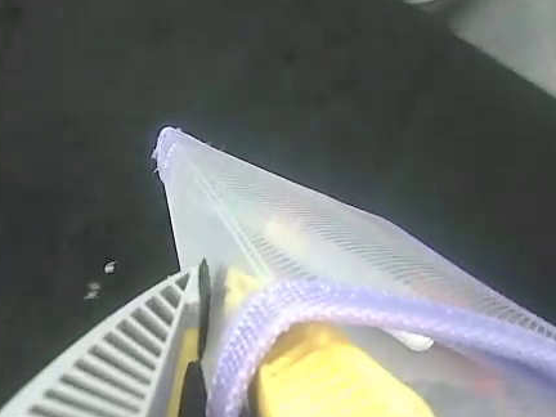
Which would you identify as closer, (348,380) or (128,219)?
(348,380)

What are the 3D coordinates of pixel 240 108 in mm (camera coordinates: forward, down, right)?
(341, -59, -22)

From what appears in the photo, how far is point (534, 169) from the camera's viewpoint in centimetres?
36.7

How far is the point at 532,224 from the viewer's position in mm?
358

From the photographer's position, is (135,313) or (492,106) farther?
(492,106)

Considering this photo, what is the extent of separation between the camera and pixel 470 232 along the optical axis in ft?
1.147

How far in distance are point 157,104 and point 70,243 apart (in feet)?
0.299

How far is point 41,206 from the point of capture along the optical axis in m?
0.308

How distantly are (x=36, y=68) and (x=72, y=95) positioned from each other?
0.025 meters

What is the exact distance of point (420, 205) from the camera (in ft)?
1.142

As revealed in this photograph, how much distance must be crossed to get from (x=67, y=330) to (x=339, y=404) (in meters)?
0.235

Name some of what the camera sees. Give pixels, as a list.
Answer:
- pouch [315, 238]

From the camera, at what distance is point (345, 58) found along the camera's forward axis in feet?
1.188

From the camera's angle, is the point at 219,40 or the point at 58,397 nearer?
the point at 58,397

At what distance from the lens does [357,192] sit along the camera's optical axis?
13.49 inches

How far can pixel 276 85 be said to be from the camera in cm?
34.9

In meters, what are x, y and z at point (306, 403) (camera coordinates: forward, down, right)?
(0.096, 0.031, 0.005)

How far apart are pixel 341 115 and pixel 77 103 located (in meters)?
0.153
